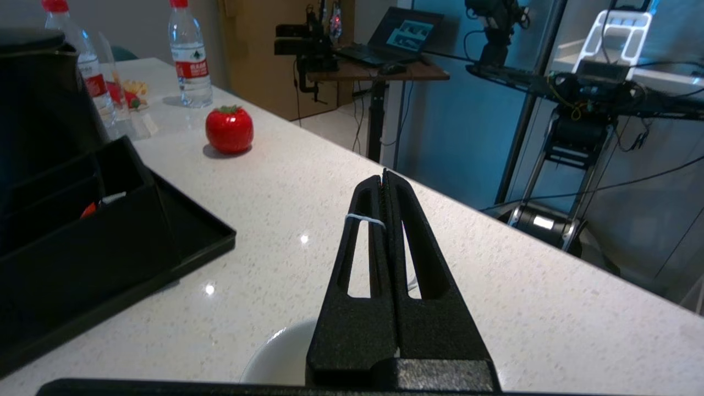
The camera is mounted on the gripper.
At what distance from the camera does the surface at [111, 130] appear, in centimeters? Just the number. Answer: 61.5
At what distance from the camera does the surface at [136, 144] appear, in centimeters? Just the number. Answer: 60.8
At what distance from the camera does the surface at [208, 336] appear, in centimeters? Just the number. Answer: 29.4
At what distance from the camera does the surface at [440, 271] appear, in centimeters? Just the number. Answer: 8.8
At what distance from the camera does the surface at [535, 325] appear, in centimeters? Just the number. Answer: 31.0
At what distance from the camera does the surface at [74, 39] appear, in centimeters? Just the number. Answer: 60.2
